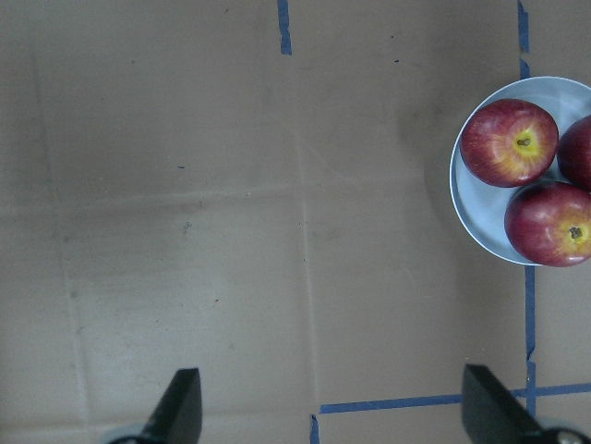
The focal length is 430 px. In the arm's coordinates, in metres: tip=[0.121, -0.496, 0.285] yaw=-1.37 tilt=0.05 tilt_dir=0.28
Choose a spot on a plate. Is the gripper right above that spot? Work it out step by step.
Plate: pixel (481, 203)
Where the gripper would land: (311, 267)
Error right in the image ≈ 0.169 m
Error up in the image ≈ 0.064 m
Image right, in the arm's axes = (cos(yaw), sin(yaw)) = (cos(-1.37), sin(-1.37)) = (0.199, -0.980)
Image up, in the arm's axes = (-sin(yaw), cos(yaw)) = (0.980, 0.199)
Move = error right × image right + error up × image up = 0.169 × (0.199, -0.980) + 0.064 × (0.980, 0.199) = (0.096, -0.153) m
Goal = tip + move = (0.121, -0.496) + (0.096, -0.153) = (0.217, -0.649) m
Distance to move = √(0.096² + (-0.153)²) = 0.181 m
Lined up (within 0.02 m)? 0.181 ≥ 0.02, so no
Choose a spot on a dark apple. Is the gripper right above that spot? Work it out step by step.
Dark apple: pixel (573, 154)
Where the gripper would land: (311, 267)
Error right in the image ≈ 0.237 m
Error up in the image ≈ 0.107 m
Image right, in the arm's axes = (cos(yaw), sin(yaw)) = (cos(-1.37), sin(-1.37)) = (0.199, -0.980)
Image up, in the arm's axes = (-sin(yaw), cos(yaw)) = (0.980, 0.199)
Move = error right × image right + error up × image up = 0.237 × (0.199, -0.980) + 0.107 × (0.980, 0.199) = (0.152, -0.211) m
Goal = tip + move = (0.121, -0.496) + (0.152, -0.211) = (0.273, -0.707) m
Distance to move = √(0.152² + (-0.211)²) = 0.260 m
Lined up (within 0.02 m)? 0.260 ≥ 0.02, so no
